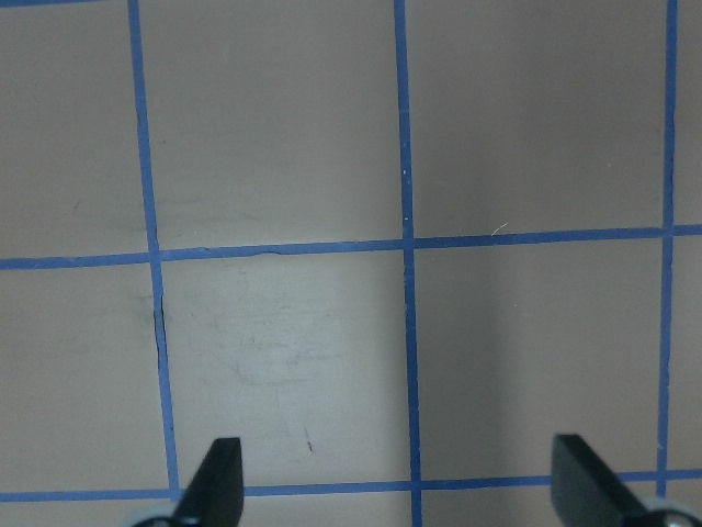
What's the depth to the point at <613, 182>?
Approx. 46.7 cm.
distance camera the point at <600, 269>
Approx. 47.6 cm.
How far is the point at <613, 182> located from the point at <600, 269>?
Approx. 8.1 cm.
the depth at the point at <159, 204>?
Approx. 47.7 cm.
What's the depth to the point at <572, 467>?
Approx. 13.2 cm.
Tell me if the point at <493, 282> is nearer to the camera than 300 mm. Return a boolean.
False
